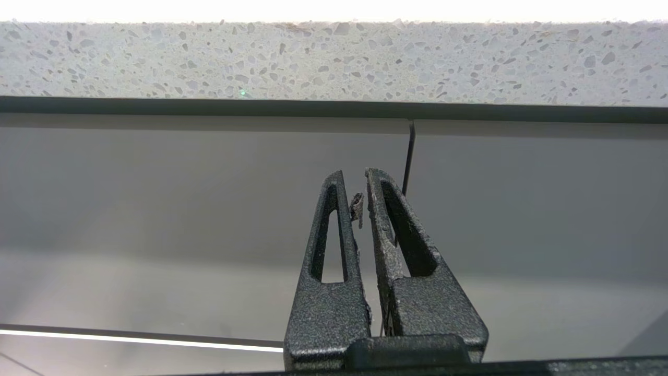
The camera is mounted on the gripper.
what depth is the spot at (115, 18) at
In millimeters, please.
138

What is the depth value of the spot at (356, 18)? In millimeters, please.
136

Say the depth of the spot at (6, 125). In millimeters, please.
200

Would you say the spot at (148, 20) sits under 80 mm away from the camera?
nope

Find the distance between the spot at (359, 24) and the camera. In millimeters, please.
137

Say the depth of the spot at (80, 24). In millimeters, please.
139

